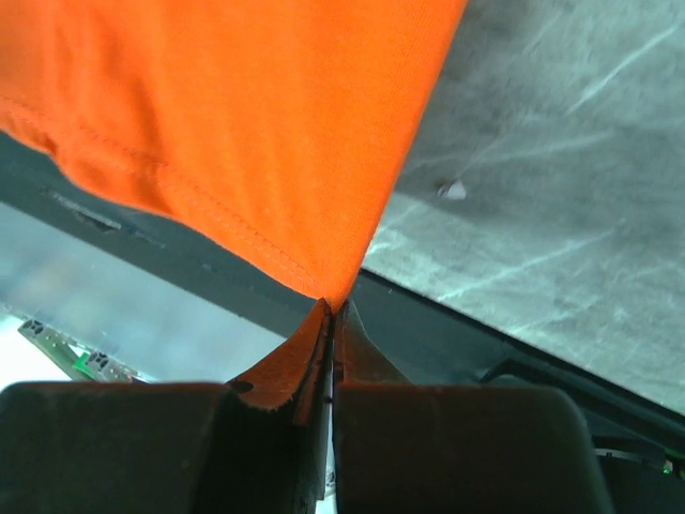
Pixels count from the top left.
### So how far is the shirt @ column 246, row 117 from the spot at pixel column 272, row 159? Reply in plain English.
The spot at pixel column 272, row 159 lies at a distance from the shirt @ column 246, row 117 of about 1.7 cm.

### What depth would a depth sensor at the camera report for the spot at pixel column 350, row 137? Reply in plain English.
The spot at pixel column 350, row 137 has a depth from the camera of 13.4 cm.

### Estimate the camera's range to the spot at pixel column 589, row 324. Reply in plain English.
The distance from the camera to the spot at pixel column 589, row 324 is 19.1 cm.

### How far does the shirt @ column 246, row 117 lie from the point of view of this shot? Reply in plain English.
Measured from the camera, the shirt @ column 246, row 117 is 14.8 cm away.

